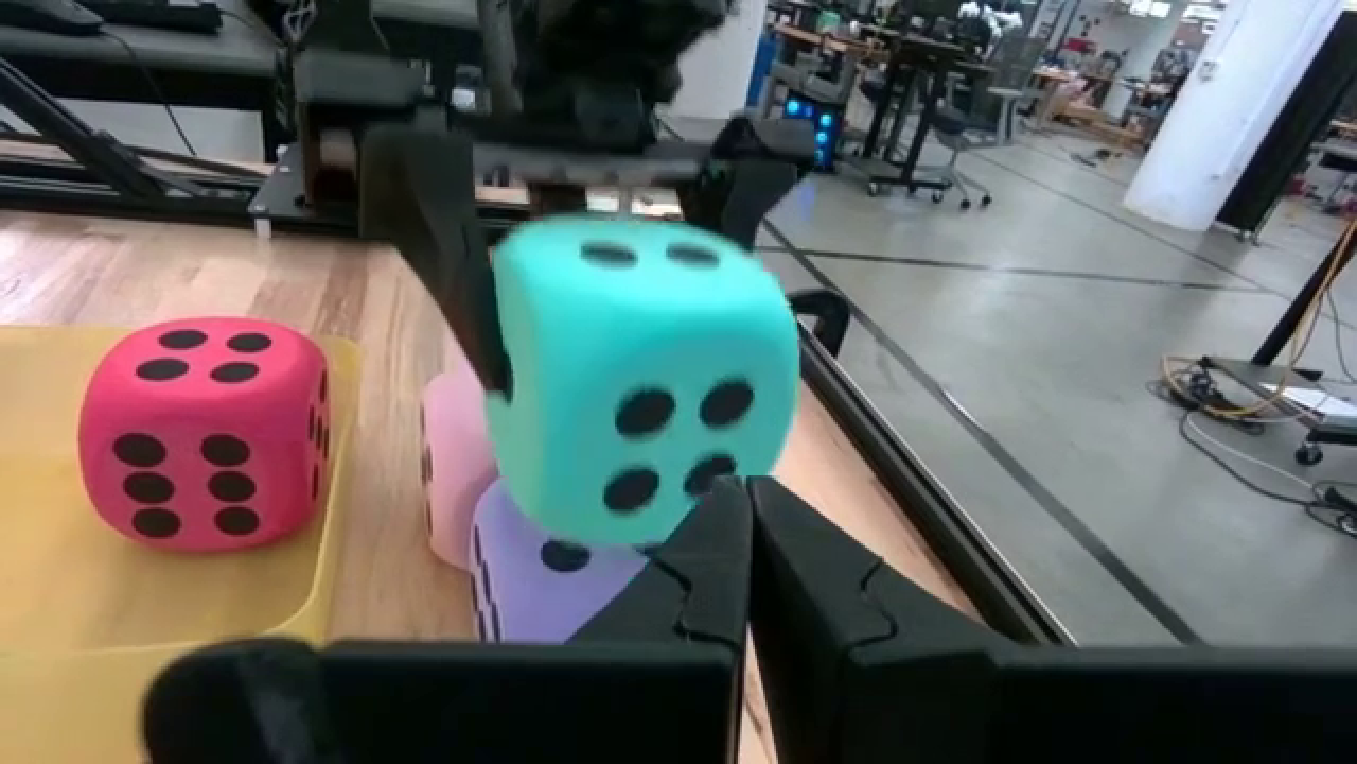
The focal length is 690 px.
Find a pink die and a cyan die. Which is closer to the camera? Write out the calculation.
Pink die: pixel (204, 412), depth ≈ 26.8 cm
Cyan die: pixel (647, 325), depth ≈ 17.1 cm
Comparison: 17.1 < 26.8
Answer: cyan die
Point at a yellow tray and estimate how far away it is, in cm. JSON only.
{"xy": [111, 603], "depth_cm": 27.4}
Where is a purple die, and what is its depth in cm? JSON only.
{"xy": [548, 580], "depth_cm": 22.7}
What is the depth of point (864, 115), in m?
5.00
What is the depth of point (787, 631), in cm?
7.6
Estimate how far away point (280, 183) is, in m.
0.62
